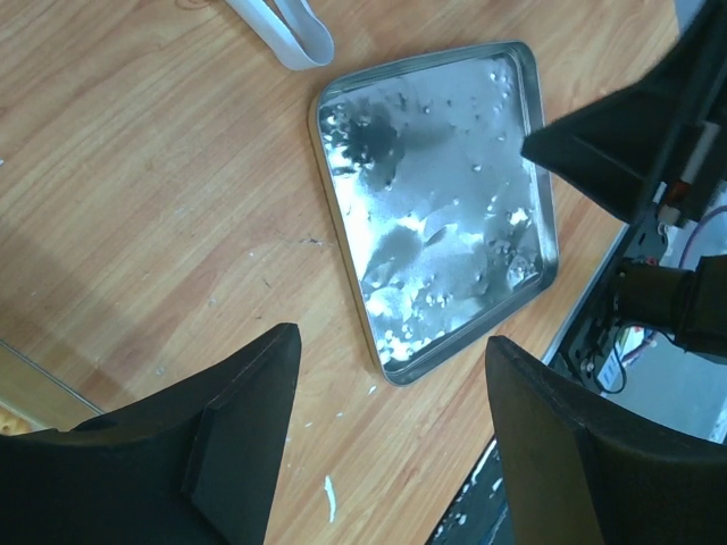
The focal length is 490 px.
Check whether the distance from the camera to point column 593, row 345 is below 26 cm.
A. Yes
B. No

B.

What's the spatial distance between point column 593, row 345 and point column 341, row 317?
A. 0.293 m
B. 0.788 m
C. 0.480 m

A.

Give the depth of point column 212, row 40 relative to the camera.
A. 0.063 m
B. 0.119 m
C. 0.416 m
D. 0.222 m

D.

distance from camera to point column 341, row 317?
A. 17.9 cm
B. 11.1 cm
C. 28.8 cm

C.

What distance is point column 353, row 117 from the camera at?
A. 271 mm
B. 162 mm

A.

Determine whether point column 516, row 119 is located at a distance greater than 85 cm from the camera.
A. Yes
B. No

B.

